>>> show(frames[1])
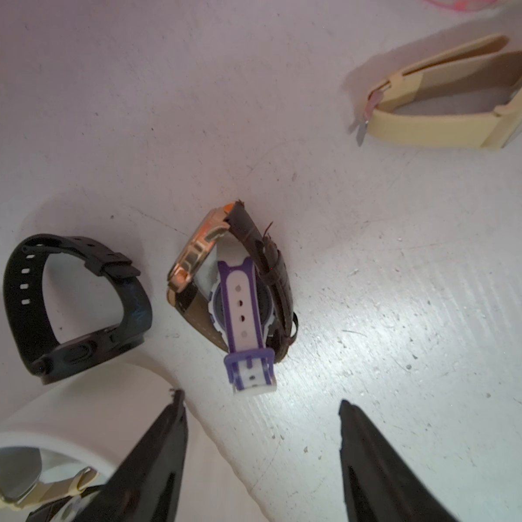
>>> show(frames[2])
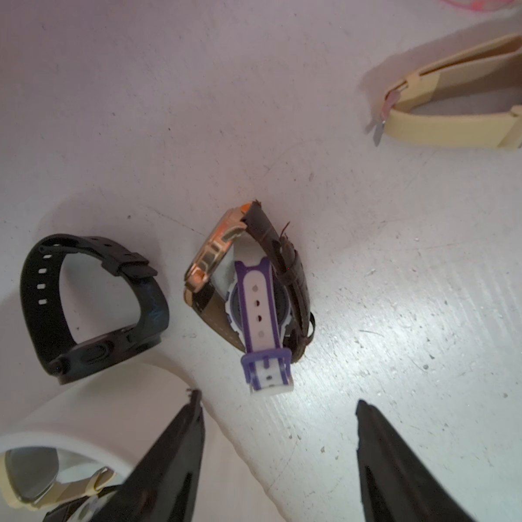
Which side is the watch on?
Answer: left
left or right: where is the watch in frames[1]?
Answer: left
